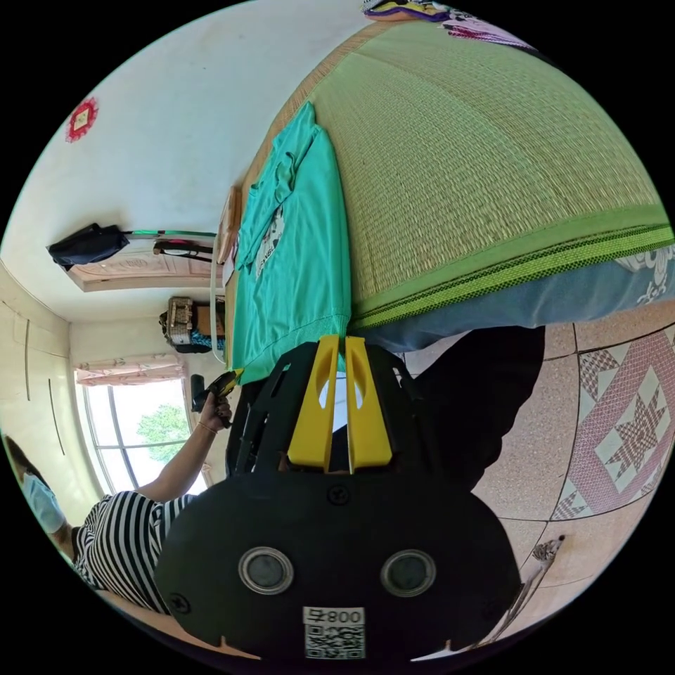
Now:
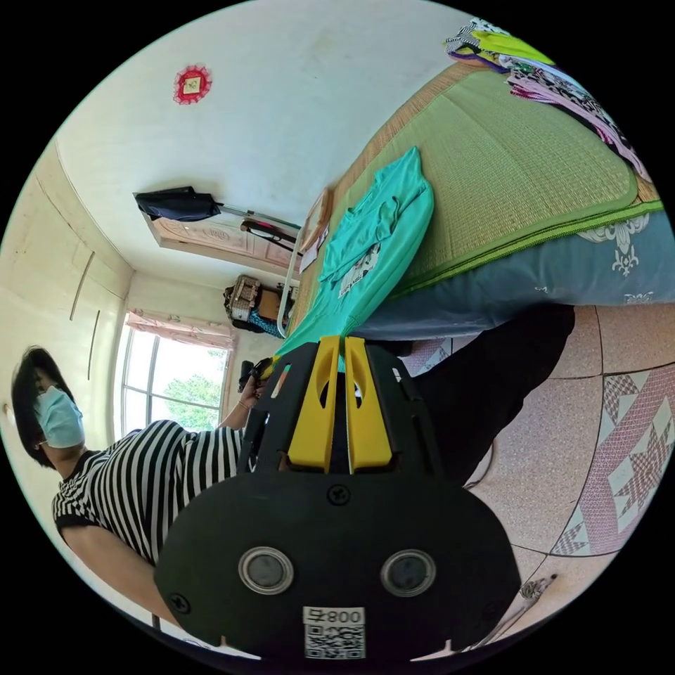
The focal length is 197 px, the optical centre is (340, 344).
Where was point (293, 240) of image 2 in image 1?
[210, 250]
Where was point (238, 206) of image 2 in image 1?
[147, 229]
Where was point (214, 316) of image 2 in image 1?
[156, 347]
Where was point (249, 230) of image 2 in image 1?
[163, 251]
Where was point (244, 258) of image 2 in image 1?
[169, 279]
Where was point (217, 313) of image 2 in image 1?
[159, 343]
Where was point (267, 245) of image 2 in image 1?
[187, 261]
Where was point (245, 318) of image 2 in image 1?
[187, 341]
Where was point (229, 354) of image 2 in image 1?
[183, 382]
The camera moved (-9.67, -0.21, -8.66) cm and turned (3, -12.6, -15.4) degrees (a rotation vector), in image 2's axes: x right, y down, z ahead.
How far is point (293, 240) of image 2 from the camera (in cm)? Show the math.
In image 1: (210, 250)
Lens distortion: too large to triangulate
Depth by eye ≈ 175.8 cm
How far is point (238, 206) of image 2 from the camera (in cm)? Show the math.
In image 1: (147, 229)
Lens distortion: too large to triangulate
Depth by eye ≈ 144.1 cm
